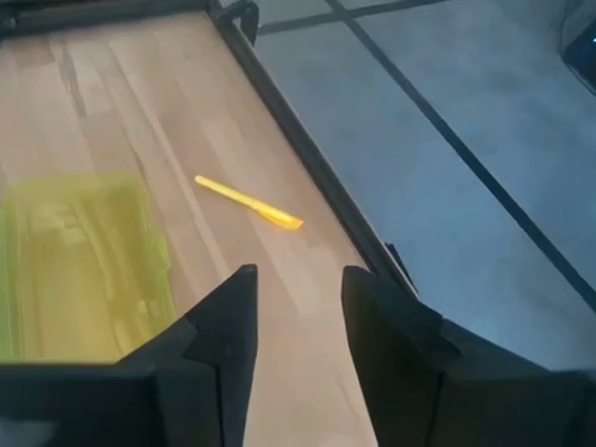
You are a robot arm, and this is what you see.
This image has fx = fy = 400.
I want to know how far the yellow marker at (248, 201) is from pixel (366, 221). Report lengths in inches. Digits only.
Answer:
5.6
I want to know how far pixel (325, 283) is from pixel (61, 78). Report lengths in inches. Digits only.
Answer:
17.1
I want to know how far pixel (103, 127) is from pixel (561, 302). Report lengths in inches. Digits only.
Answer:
70.3
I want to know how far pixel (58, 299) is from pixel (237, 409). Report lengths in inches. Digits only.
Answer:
14.3
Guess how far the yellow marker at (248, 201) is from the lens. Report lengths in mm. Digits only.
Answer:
473
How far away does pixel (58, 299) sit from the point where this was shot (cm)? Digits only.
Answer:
37.2
